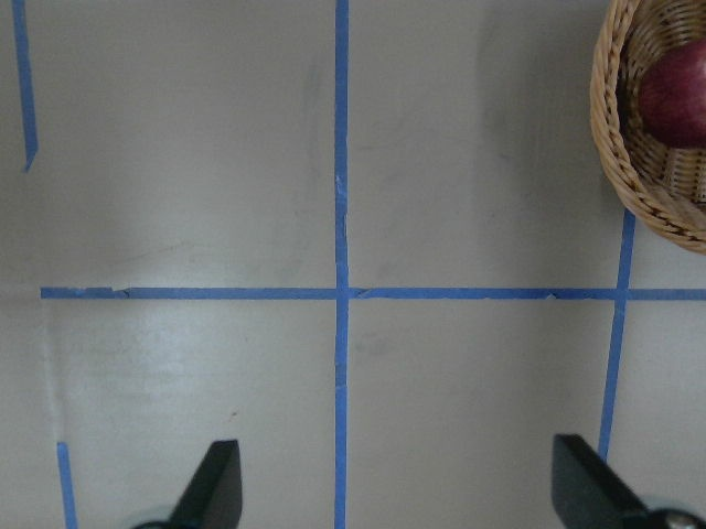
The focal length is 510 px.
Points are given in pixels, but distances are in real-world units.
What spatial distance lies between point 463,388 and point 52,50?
44.6cm

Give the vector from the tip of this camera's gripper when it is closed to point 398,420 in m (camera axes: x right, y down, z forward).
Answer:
(0.026, 0.090, 0.320)

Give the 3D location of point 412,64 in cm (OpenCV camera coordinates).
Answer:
(4.1, -15.5, 40.1)

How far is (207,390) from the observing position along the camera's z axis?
0.470m

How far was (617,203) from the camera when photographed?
431mm

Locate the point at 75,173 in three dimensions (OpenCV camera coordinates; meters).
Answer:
(-0.234, -0.072, 0.418)

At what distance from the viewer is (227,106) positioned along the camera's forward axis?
407 mm

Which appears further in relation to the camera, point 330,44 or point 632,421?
point 632,421

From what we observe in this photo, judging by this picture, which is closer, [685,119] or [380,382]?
[685,119]

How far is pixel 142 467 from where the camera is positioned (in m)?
0.489

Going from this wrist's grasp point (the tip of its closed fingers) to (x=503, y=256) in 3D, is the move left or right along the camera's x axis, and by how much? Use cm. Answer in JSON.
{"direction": "right", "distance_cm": 11.4}

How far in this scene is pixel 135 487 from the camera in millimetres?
494

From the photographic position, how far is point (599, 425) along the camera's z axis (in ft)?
1.589

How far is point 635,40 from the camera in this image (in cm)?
39.5

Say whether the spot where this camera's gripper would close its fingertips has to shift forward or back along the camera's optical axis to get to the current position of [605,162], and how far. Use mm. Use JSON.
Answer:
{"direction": "forward", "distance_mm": 198}

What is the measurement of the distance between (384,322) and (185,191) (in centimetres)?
20.4

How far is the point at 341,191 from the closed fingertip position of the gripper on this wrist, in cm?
29.2

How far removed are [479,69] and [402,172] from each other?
10.0 centimetres

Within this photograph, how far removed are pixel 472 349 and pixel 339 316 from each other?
4.93 inches

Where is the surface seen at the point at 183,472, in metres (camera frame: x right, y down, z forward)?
(-0.170, 0.204, 0.491)

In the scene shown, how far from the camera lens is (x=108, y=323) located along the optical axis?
0.451m

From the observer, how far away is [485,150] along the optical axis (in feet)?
1.374

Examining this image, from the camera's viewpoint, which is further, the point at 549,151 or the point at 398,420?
the point at 398,420

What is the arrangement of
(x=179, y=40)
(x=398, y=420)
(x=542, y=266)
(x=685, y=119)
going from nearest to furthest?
(x=685, y=119), (x=179, y=40), (x=542, y=266), (x=398, y=420)

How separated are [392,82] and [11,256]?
0.353 m

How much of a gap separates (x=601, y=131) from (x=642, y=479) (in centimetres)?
35.7

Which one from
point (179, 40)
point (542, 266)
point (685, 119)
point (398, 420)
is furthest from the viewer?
point (398, 420)
